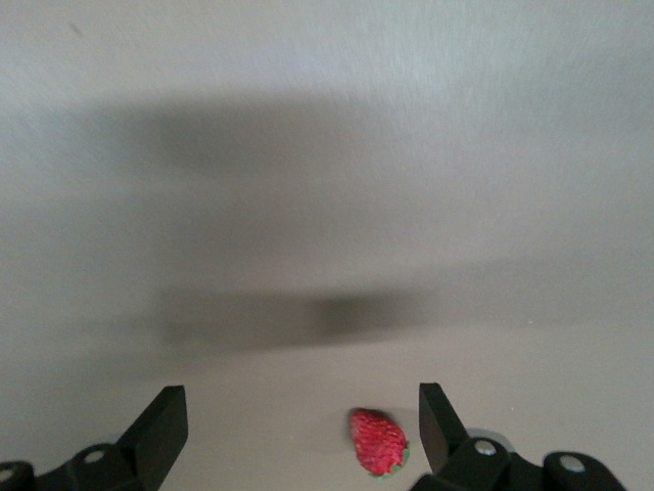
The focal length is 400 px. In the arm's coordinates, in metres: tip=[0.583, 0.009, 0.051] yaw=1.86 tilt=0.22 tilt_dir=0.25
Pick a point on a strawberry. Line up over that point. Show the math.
Strawberry: at (379, 442)
Where the gripper would land: (309, 322)
Error right in the image: about 0.039 m
Error up in the image: about -0.069 m
Image right, in the arm's axes = (cos(yaw), sin(yaw)) = (cos(1.86), sin(1.86)) = (-0.285, 0.958)
Image up, in the arm's axes = (-sin(yaw), cos(yaw)) = (-0.958, -0.285)
Move = error right * image right + error up * image up = 0.039 * (-0.285, 0.958) + (-0.069) * (-0.958, -0.285) = (0.055, 0.057) m
Target = tip + move = (0.583, 0.009) + (0.055, 0.057) = (0.638, 0.066) m
Length of the move = sqrt(0.055^2 + 0.057^2) = 0.079 m
Lined up before moving (within 0.02 m)? 0.079 >= 0.02, so no
